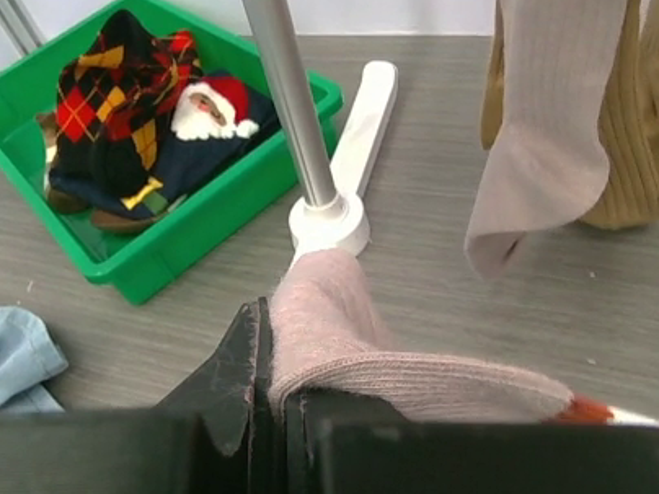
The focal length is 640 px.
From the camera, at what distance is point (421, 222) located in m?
0.483

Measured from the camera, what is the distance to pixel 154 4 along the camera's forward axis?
689 millimetres

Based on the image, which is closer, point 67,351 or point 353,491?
point 353,491

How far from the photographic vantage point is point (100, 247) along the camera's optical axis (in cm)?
53.9

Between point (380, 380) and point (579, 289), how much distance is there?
359 mm

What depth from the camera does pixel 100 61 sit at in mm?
534

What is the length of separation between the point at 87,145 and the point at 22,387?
8.23 inches

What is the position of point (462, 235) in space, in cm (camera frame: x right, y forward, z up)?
(9.5, 46.7, 0.8)

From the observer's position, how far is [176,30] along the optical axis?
2.229 feet

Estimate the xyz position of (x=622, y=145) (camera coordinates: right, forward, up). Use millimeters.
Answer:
(155, 346, 54)

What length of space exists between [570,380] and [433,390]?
0.319m

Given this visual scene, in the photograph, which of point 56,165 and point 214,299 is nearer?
point 214,299

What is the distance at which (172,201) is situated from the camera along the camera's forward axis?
1.747 ft

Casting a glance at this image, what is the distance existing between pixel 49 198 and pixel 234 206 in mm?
204

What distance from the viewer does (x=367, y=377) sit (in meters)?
0.094

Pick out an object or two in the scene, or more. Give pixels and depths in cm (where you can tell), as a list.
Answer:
- pinkish-beige sock (408, 364)
- matching beige sock (547, 70): 25.0 cm

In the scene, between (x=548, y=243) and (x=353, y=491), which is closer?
(x=353, y=491)

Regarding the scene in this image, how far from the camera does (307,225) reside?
18.25 inches
